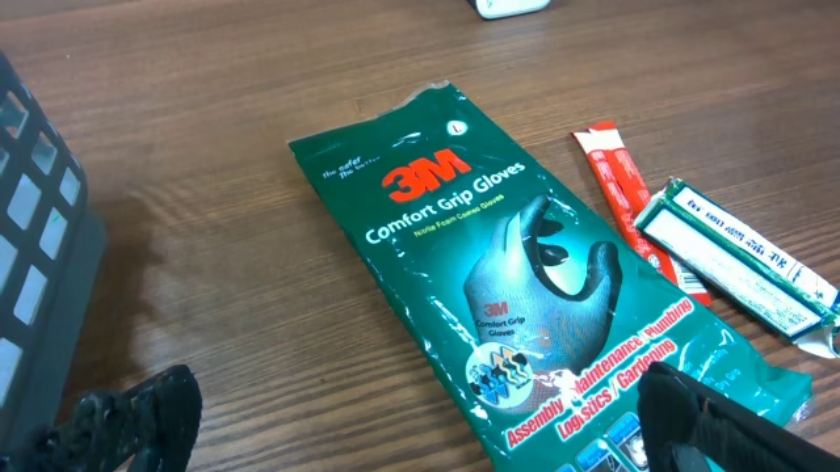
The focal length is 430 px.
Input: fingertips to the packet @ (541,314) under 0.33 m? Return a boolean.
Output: true
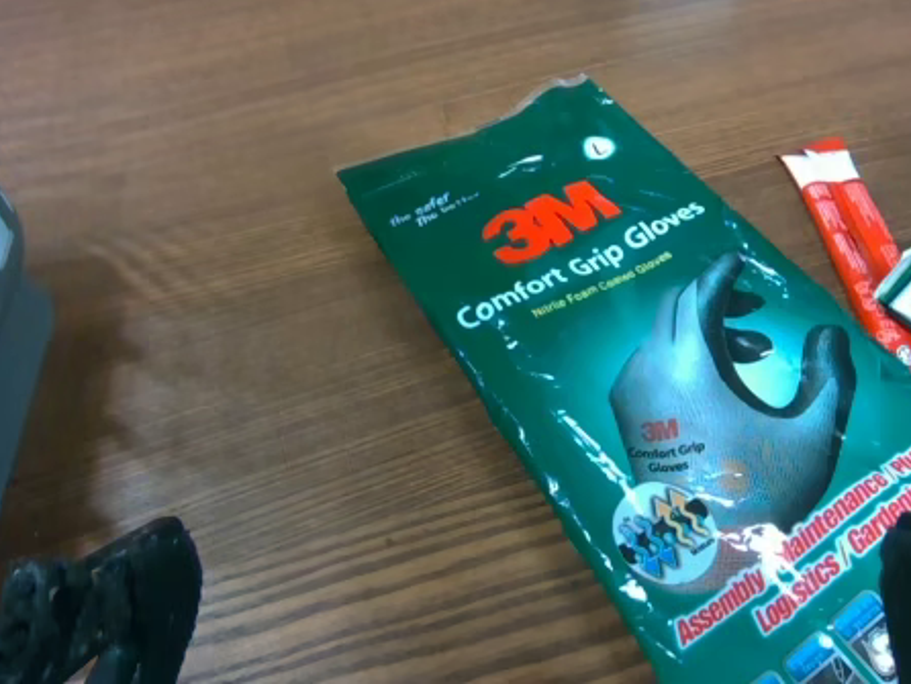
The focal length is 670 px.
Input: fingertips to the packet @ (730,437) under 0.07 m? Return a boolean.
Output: false
